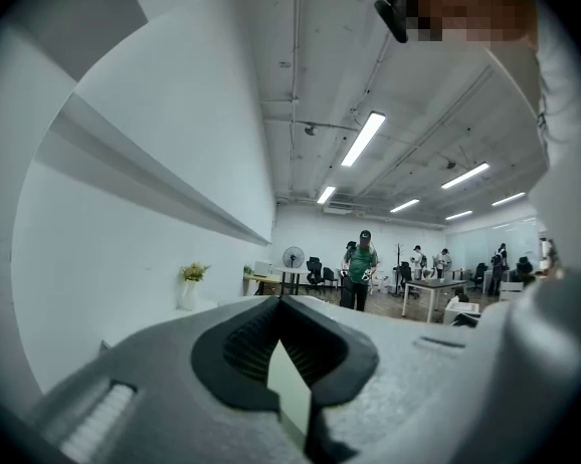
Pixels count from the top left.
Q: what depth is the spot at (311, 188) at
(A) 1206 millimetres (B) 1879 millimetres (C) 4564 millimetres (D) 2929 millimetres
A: C
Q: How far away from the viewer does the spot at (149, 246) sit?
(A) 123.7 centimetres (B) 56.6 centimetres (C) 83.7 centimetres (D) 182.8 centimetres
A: B
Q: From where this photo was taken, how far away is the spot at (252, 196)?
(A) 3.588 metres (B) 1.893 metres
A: B
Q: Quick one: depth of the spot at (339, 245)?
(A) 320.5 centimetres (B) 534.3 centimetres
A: B
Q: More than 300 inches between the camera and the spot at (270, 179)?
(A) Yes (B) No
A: B
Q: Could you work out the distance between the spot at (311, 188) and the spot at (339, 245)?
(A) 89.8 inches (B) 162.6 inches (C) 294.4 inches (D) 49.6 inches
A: A
